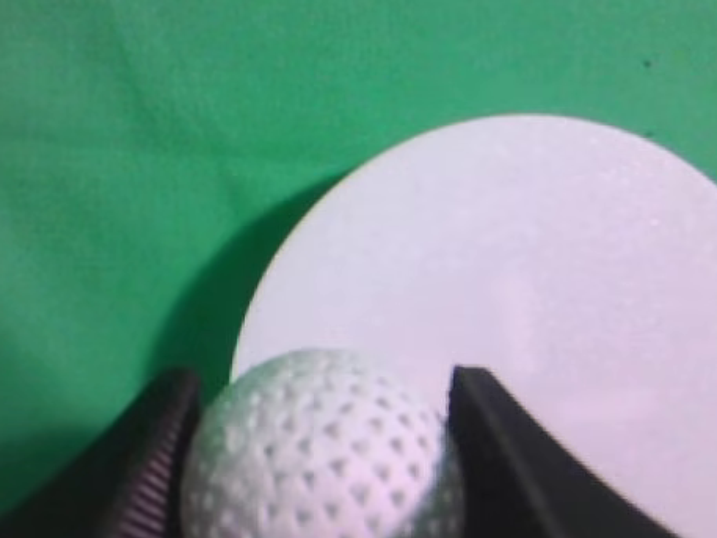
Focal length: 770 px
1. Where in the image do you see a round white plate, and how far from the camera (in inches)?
(565, 300), 6.6 in
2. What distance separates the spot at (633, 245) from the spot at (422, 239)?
1.7 in.
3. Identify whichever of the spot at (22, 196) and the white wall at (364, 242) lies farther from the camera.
Not in the image.
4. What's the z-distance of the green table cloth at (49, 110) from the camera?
7.1 in.
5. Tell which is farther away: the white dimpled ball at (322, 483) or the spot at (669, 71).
The spot at (669, 71).
